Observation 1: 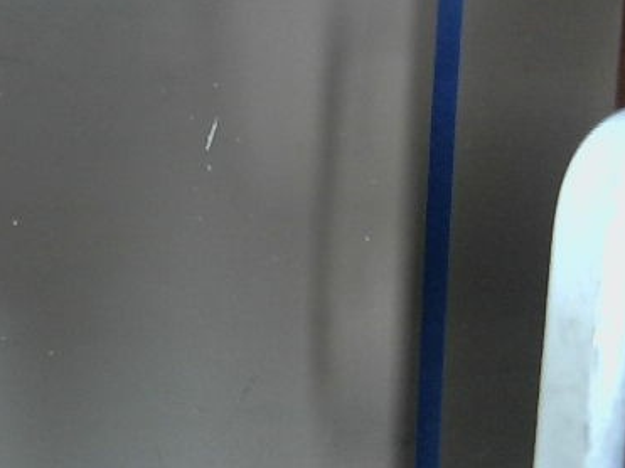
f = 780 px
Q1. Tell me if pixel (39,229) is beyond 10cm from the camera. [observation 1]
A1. yes

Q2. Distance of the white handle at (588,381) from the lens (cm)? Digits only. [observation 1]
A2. 14.2

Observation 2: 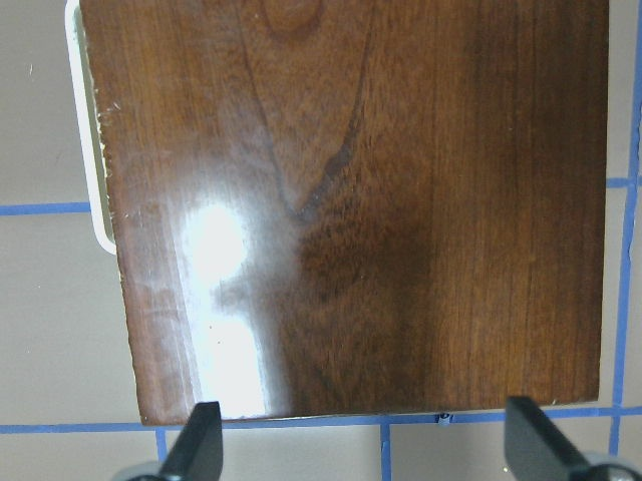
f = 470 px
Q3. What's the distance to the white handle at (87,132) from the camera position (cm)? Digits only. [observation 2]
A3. 29.5

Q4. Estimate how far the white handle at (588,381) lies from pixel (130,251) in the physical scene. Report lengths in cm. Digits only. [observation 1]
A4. 14.6

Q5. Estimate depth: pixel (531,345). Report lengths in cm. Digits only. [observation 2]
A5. 25.1

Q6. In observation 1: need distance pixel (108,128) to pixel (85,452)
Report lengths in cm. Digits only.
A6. 10.2

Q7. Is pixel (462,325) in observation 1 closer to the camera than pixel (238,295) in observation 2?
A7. no

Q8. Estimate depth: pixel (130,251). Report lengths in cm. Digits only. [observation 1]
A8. 24.0

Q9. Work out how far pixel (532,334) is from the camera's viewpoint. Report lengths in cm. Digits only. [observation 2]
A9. 25.0

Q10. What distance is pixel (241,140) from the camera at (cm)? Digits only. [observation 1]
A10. 24.9

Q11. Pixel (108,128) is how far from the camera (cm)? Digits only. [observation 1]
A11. 23.2

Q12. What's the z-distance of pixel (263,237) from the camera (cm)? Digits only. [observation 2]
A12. 24.6

